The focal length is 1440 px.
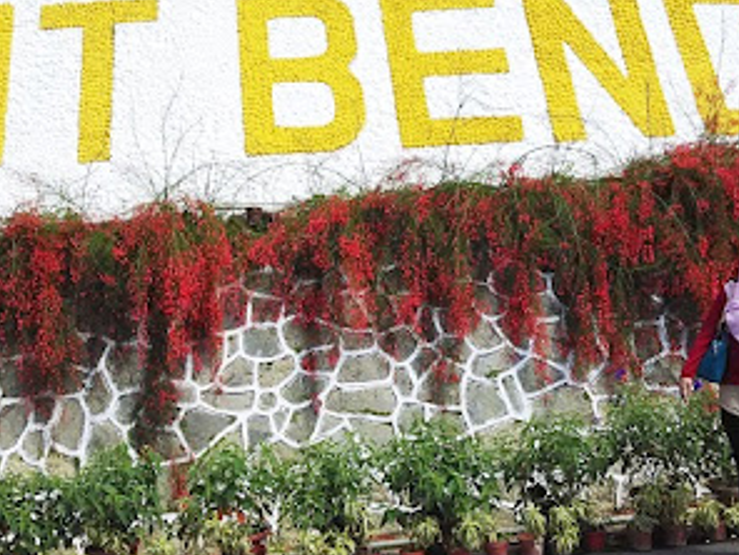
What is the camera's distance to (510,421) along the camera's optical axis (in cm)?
997

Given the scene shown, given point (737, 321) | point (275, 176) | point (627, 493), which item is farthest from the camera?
point (275, 176)

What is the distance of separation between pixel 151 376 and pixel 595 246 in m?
3.17

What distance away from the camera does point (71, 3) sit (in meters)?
12.8

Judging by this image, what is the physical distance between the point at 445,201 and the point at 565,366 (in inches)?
56.0

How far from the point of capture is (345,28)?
12.7 metres

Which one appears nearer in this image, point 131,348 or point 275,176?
point 131,348

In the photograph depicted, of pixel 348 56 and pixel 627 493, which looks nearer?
pixel 627 493

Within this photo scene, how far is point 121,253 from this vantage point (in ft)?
31.0

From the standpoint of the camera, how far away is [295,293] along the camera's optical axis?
9.89 m

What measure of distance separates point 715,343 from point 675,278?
2.19 m

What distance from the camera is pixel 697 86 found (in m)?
12.4

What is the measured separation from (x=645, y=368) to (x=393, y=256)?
1.96 metres

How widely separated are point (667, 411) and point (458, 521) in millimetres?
1580

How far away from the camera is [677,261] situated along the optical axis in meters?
10.1

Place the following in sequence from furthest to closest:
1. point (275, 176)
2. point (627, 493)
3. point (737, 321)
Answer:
point (275, 176) → point (627, 493) → point (737, 321)

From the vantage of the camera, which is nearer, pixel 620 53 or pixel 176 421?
pixel 176 421

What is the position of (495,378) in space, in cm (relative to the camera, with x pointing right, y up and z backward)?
(87, -70, -1004)

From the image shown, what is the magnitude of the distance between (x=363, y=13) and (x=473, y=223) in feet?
11.9

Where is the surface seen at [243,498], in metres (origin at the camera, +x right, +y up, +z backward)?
(-0.71, -1.25, -8.17)

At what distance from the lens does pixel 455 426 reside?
29.5ft

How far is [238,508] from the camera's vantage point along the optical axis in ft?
26.9

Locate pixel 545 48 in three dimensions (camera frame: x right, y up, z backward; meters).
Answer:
(1.54, 2.01, -12.65)
